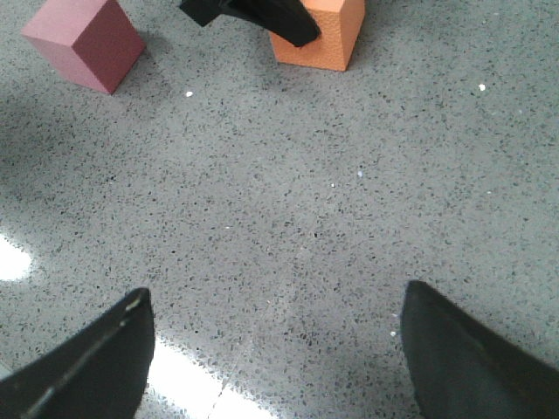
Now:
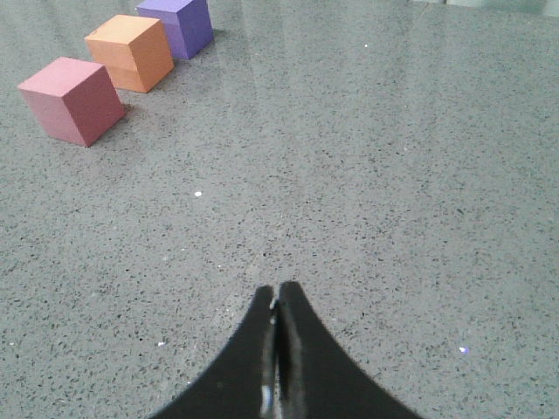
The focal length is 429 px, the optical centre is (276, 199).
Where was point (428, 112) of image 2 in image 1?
[512, 28]
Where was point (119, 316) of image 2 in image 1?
[171, 304]
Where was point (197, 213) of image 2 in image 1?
[239, 181]
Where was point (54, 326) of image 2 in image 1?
hidden
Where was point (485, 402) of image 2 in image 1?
out of view
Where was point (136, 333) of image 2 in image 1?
[191, 323]
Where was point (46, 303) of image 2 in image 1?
[99, 288]
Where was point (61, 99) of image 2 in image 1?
[71, 48]
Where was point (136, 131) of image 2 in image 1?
[160, 70]
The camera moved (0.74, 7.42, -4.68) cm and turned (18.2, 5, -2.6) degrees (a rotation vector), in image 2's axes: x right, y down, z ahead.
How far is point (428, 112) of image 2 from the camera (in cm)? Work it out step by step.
Same point in image 1: (512, 28)
Lens distortion: small
Corrected for the turn = (512, 28) rotated by (-18.2, -5, 2.6) degrees = (456, 185)
Disparity in y = 185 - 112 = 73 px
Pixels from centre = 185 - 199 = -14 px
Depth = (focal length * move down - pixels from centre * move ahead) / disparity = (429 * 7.42 - (-14) * (-4.68)) / 73 = (3183.18 - 65.52) / 73 = 3117.66 / 73 = 42.7 cm
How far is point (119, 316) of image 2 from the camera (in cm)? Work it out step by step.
Same point in image 1: (171, 304)
Lens distortion: small
Corrected for the turn = (171, 304) rotated by (-18.2, -5, 2.6) degrees = (102, 465)
Disparity in y = 465 - 316 = 149 px
Pixels from centre = 465 - 199 = 266 px
Depth = (focal length * move down - pixels from centre * move ahead) / disparity = (429 * 7.42 - 266 * (-4.68)) / 149 = (3183.18 - (-1244.88)) / 149 = 4428.06 / 149 = 29.7 cm
